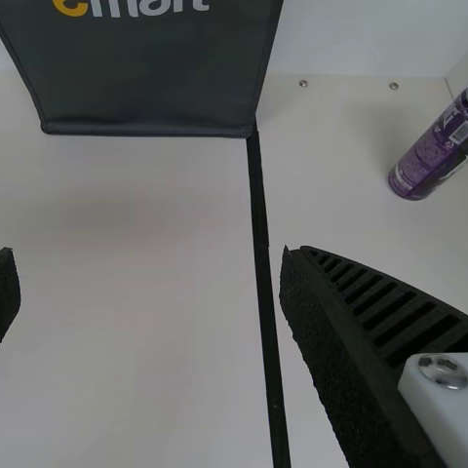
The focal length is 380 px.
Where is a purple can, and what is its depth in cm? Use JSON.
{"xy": [456, 136], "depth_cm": 39.7}
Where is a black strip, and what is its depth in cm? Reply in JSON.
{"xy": [255, 171], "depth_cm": 52.0}
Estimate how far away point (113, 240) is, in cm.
47.4
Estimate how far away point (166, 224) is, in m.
0.48
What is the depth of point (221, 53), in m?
0.43
